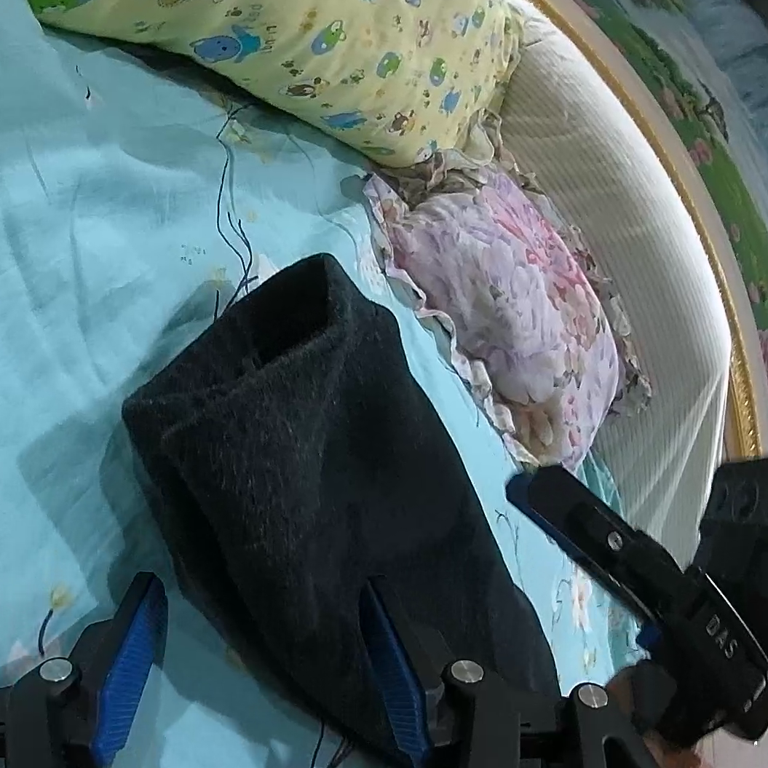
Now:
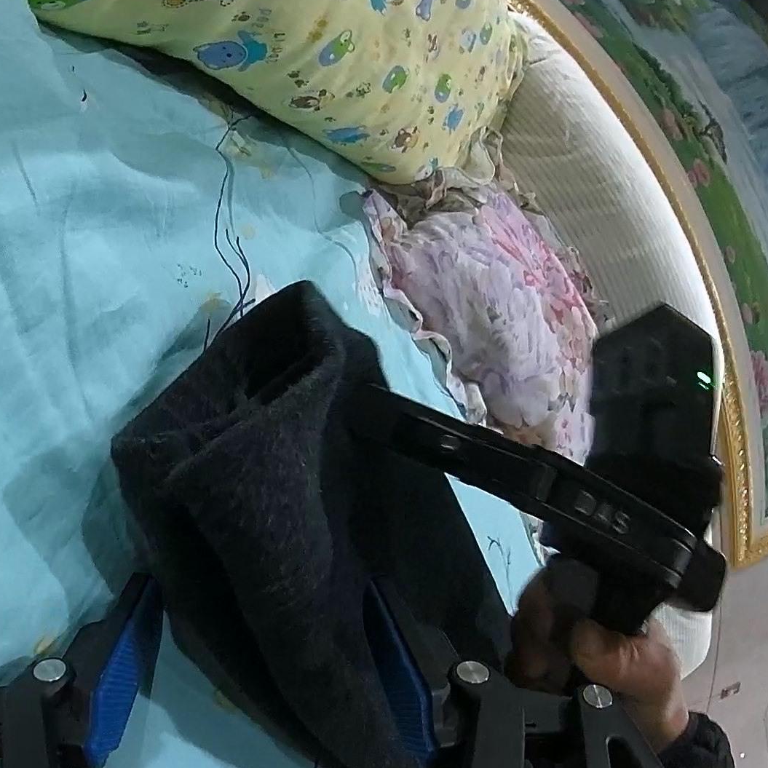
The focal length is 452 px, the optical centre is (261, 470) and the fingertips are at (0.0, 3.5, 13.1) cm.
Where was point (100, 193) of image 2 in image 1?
[106, 182]
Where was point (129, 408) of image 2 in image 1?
[139, 374]
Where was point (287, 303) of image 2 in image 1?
[302, 275]
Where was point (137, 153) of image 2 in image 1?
[141, 144]
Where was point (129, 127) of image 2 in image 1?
[132, 120]
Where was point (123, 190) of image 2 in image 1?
[128, 179]
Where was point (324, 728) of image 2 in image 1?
[325, 695]
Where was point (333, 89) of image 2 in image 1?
[328, 77]
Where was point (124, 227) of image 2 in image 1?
[129, 213]
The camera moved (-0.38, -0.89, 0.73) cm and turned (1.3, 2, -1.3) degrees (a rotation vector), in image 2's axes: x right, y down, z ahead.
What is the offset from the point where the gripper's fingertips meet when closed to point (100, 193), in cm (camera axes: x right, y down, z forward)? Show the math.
Same point in image 1: (106, 182)
Lens distortion: too large to triangulate
Depth by eye ≈ 11.8 cm
Right of the camera ≈ -5.2 cm
Down from the camera ≈ -8.9 cm
From the fingertips = (right, down, depth) - fingertips = (-5.2, -8.9, 11.8) - (0.0, 3.5, 13.1) = (-5.2, -12.4, -1.3) cm
Would closing now pinch that exact spot? no
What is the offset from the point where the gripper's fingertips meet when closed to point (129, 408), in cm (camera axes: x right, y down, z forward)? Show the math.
Same point in image 1: (139, 374)
Lens distortion: too large to triangulate
Depth by eye ≈ 12.2 cm
Right of the camera = (x - centre x) · depth / focal length = (129 - 261) · 12.2 / 452 = -3.6 cm
Down from the camera = (y - centre y) · depth / focal length = (408 - 470) · 12.2 / 452 = -1.7 cm
From the fingertips = (right, down, depth) - fingertips = (-3.6, -1.7, 12.2) - (0.0, 3.5, 13.1) = (-3.6, -5.2, -0.9) cm
Would closing now pinch that exact spot? no
